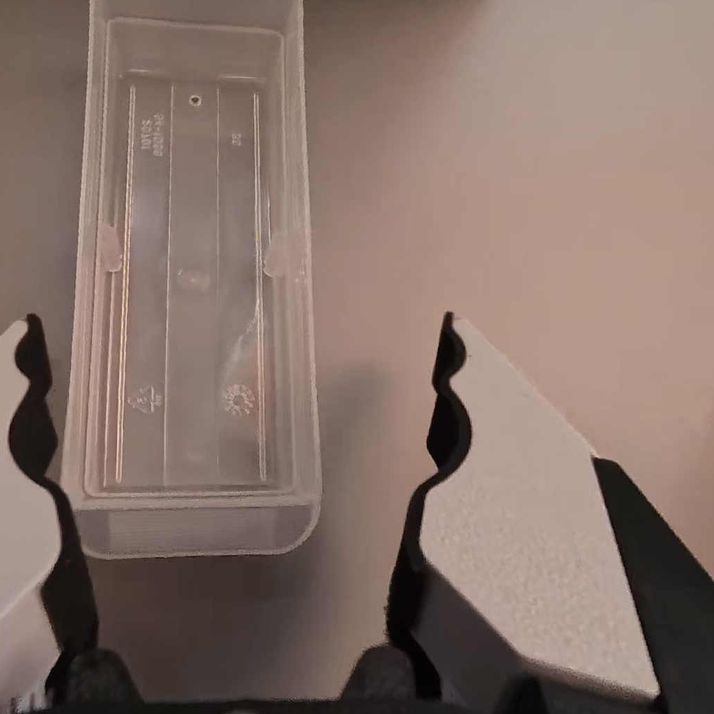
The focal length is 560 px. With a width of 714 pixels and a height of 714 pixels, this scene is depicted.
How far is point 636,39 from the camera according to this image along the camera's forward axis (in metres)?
0.238

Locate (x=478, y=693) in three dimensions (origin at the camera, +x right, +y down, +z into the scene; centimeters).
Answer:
(1.3, 3.9, 7.0)

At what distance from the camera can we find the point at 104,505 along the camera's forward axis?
0.108 m

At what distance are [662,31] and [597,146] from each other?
0.062 meters

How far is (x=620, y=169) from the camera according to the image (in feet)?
0.727

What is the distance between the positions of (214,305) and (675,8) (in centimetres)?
21.9

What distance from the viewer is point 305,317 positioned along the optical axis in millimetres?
134

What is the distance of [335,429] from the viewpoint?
0.552ft

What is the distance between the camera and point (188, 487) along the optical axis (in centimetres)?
15.1

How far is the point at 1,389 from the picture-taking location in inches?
3.58

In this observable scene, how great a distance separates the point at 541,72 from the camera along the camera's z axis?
221 millimetres

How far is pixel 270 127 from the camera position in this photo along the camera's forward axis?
0.180m

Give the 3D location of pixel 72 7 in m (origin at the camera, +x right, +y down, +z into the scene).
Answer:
(-0.096, -0.117, 0.171)

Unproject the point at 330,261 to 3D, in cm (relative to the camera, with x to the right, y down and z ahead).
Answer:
(-1.2, -3.0, 18.0)
